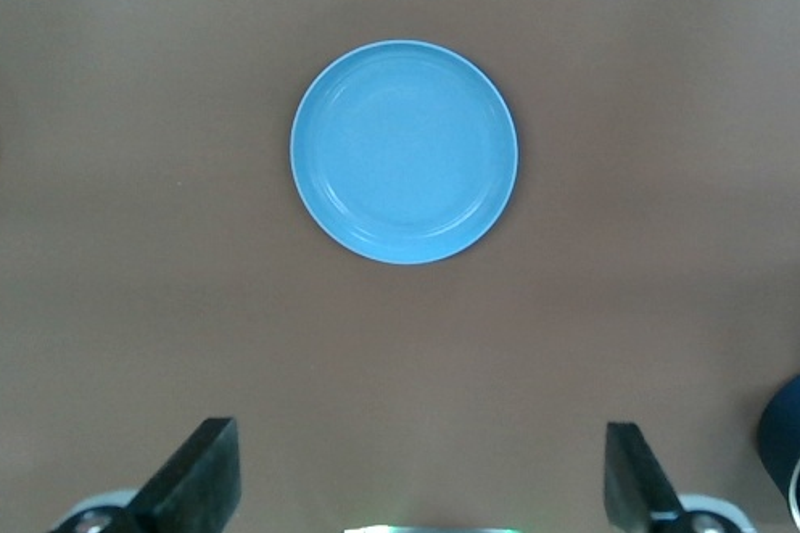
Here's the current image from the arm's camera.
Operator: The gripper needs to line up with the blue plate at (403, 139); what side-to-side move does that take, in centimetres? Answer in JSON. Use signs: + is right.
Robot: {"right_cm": -4.5}
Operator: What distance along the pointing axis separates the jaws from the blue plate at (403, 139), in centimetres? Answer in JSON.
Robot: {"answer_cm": 41.3}
